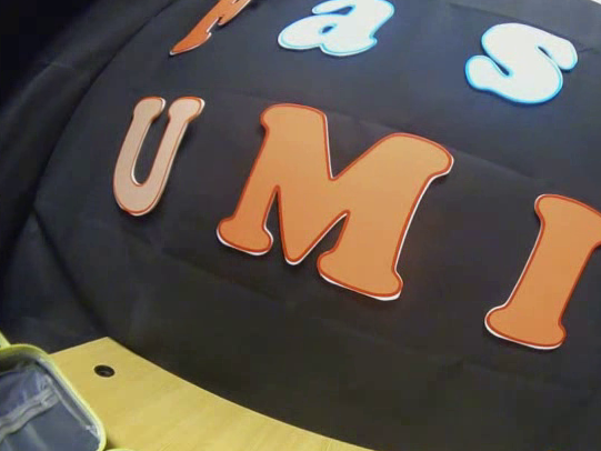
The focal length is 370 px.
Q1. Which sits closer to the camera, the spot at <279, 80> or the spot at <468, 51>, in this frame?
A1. The spot at <468, 51>.

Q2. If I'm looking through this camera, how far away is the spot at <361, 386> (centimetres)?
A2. 59.8 cm.

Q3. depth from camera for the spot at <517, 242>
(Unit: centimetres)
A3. 51.1 cm.

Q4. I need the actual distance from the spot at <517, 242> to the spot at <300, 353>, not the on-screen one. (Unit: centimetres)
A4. 45.7 cm.

